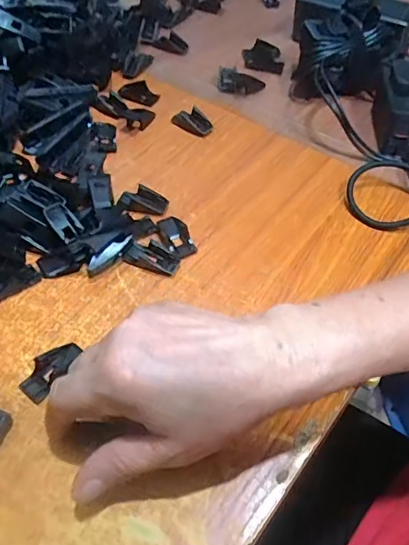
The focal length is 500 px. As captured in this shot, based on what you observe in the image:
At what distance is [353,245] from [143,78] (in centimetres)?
30.4

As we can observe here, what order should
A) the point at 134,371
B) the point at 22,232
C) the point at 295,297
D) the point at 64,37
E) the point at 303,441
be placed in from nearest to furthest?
1. the point at 134,371
2. the point at 303,441
3. the point at 295,297
4. the point at 22,232
5. the point at 64,37

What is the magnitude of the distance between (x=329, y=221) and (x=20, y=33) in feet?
1.156

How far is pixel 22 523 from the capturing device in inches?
10.75

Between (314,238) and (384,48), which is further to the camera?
(384,48)

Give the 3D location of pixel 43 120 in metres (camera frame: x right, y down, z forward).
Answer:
(-0.145, -0.137, 0.473)

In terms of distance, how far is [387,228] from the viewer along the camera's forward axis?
15.27 inches

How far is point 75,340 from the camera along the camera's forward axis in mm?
344

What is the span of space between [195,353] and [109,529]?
0.364ft

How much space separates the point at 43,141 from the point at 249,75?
0.218 metres

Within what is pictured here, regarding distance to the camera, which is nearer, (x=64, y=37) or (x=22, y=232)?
(x=22, y=232)

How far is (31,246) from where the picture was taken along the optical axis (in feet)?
1.283

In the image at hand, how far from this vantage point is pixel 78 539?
10.45 inches

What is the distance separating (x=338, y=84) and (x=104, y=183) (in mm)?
258

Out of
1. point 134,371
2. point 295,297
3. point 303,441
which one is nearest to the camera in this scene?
point 134,371

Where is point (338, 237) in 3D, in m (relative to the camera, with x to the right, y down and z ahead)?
(0.107, -0.028, 0.388)

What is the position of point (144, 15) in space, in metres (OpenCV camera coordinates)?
(-0.068, -0.296, 0.595)

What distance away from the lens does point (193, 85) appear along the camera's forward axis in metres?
0.533

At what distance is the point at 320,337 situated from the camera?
251 mm

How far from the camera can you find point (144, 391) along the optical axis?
0.235m

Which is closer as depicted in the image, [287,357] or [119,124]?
[287,357]

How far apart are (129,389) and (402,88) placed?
348 mm

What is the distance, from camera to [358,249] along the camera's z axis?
37.9 cm
